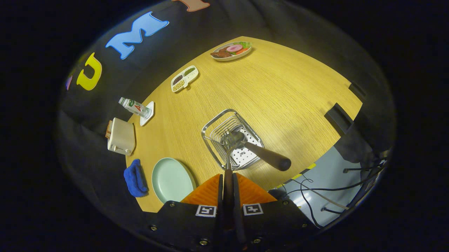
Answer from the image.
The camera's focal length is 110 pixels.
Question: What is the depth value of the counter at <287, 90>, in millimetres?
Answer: roughly 259 millimetres

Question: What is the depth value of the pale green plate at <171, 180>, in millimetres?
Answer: roughly 294 millimetres

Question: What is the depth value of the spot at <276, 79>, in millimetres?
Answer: roughly 289 millimetres

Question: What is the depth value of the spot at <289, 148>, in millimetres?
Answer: roughly 208 millimetres

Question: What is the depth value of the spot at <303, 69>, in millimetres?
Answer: roughly 262 millimetres

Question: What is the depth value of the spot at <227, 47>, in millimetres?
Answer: roughly 451 millimetres

